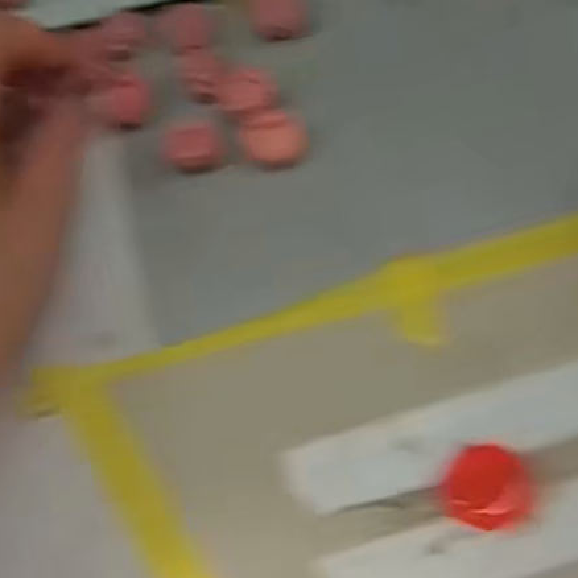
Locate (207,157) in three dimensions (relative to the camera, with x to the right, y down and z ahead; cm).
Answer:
(-2.8, -4.6, 27.8)

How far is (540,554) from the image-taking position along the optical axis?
0.23 m

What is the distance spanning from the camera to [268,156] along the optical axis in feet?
0.93

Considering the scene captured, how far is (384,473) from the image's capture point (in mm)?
243

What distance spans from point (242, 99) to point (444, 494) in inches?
6.09

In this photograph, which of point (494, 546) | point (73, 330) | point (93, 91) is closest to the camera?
point (494, 546)

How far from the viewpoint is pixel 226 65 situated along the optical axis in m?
0.29

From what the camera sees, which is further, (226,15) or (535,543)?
(226,15)

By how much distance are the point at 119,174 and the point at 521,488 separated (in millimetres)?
175

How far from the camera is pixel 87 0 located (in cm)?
30.0

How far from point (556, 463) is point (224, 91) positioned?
17.2cm

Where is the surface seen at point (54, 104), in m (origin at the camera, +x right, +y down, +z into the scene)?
(-0.084, -0.066, 0.287)

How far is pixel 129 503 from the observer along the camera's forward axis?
24.8 centimetres

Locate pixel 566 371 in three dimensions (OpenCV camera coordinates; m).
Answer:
(0.091, 0.027, 0.254)

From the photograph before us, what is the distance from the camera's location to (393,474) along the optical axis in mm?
243

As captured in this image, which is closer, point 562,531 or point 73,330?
point 562,531

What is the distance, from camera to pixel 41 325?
26.0 centimetres

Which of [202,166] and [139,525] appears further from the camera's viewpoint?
[202,166]

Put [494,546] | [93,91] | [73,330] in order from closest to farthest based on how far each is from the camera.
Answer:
1. [494,546]
2. [73,330]
3. [93,91]

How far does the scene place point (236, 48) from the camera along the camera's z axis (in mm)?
304
